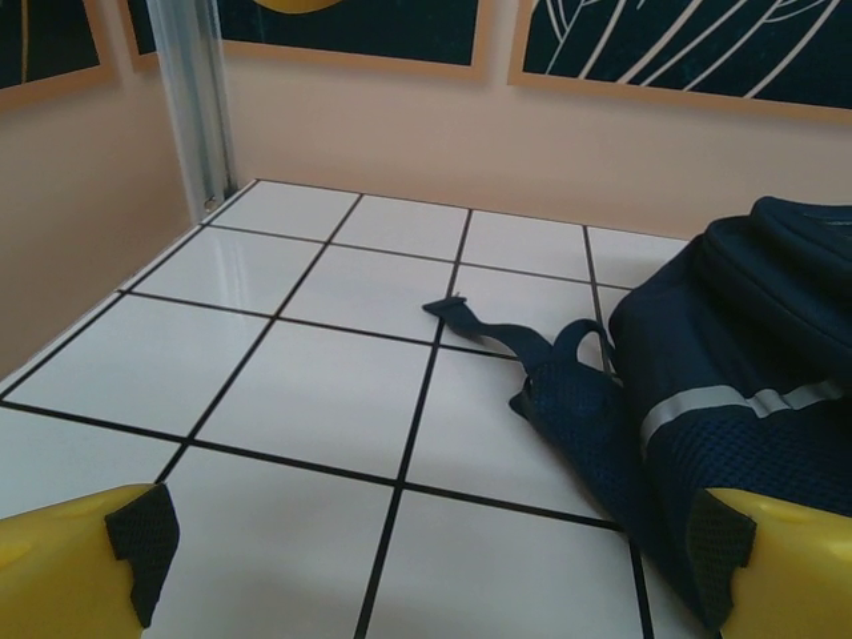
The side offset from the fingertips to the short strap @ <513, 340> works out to 1.8 inches to the right.
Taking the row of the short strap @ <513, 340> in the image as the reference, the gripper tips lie below it.
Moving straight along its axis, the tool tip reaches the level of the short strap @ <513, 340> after 7.3 inches.
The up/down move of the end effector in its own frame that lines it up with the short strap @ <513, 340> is 2.5 inches down.
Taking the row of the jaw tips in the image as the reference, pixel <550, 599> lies below it.
